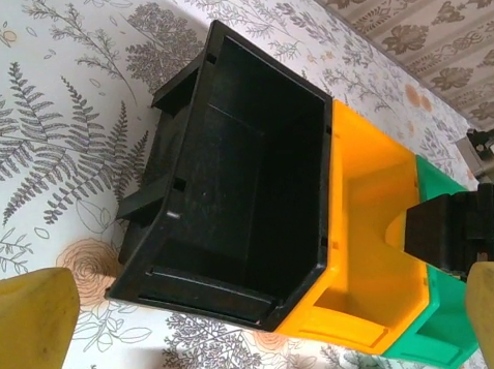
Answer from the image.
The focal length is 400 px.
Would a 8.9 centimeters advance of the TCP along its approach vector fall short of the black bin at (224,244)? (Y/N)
Y
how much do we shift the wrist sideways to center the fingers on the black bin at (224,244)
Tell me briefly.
Just about 3.3 centimeters to the left.
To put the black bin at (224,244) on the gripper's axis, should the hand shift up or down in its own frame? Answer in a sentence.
Go down.
